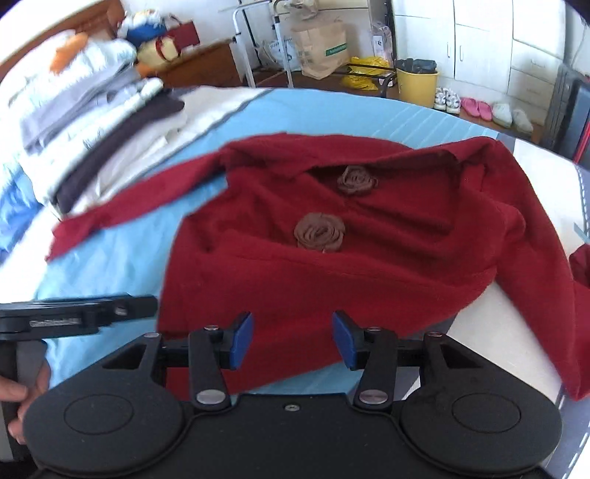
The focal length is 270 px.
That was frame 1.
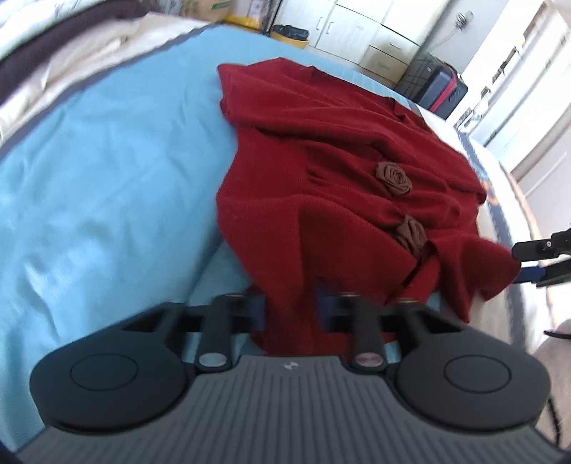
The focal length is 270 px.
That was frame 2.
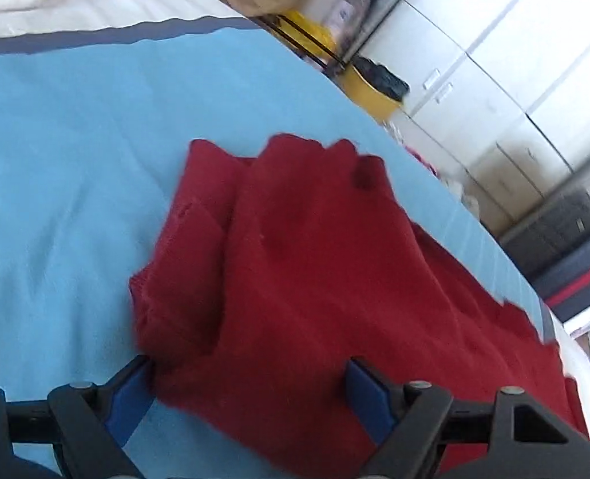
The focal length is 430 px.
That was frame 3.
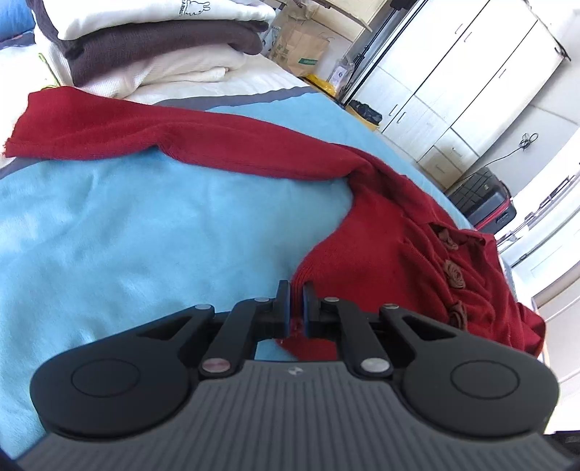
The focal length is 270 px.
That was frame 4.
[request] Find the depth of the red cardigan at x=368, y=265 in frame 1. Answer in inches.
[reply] 7.8
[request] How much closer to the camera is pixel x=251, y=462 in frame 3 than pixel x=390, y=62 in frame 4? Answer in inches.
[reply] 50.8
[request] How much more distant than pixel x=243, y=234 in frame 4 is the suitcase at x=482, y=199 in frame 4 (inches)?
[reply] 33.4
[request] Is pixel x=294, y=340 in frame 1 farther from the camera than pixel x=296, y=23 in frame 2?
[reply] Nope
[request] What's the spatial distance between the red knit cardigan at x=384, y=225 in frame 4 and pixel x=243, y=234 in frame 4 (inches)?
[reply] 6.2
